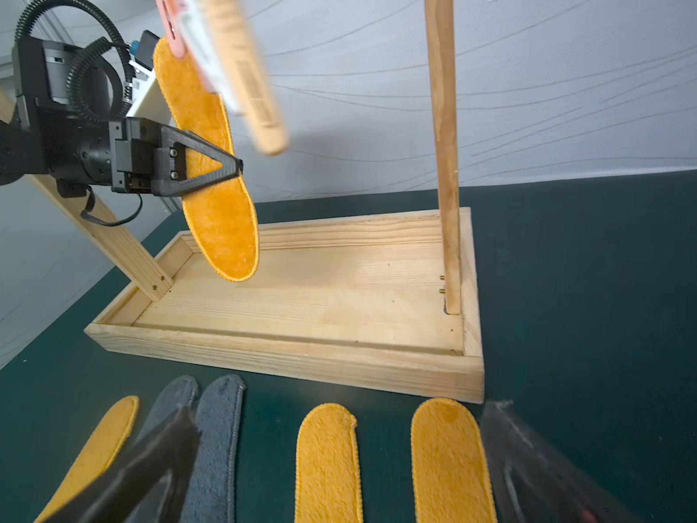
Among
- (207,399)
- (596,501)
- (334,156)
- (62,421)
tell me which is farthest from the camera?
(334,156)

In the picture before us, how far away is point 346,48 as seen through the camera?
48.0 cm

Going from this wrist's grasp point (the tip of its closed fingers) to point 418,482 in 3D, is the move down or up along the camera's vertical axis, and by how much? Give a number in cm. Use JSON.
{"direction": "down", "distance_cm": 12.6}

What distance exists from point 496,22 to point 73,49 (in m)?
0.508

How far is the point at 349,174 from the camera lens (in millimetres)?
634

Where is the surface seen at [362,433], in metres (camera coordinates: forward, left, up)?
(0.297, -0.014, -0.160)

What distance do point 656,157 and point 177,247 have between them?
0.824m

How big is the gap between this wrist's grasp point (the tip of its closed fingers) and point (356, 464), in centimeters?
21.9

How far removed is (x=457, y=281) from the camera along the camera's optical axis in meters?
0.330

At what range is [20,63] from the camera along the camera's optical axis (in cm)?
24.1

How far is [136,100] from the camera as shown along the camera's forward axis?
29.5 centimetres

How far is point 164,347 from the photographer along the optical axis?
402 mm

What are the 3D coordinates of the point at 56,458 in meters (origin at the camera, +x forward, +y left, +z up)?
(0.351, 0.361, -0.227)

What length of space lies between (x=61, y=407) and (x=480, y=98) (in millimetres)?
767

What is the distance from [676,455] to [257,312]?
0.449 metres

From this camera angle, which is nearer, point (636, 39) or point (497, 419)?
point (497, 419)

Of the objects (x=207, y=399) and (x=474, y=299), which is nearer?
(x=474, y=299)

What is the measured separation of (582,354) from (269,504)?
1.085ft

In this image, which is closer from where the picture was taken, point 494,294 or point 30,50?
point 30,50

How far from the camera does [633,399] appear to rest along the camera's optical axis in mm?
270

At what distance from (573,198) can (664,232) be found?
115mm

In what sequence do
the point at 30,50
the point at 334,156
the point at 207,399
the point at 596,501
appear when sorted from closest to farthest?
the point at 596,501, the point at 30,50, the point at 207,399, the point at 334,156

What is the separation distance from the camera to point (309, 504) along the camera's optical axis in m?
0.258

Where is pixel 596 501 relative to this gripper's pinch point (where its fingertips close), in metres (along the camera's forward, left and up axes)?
(-0.035, -0.052, 0.005)

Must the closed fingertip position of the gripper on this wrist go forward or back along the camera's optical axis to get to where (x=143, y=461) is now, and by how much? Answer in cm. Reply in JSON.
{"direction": "back", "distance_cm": 2.0}

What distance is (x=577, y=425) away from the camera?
0.870 feet

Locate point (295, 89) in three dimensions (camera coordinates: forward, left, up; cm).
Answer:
(54.9, 10.2, 30.7)
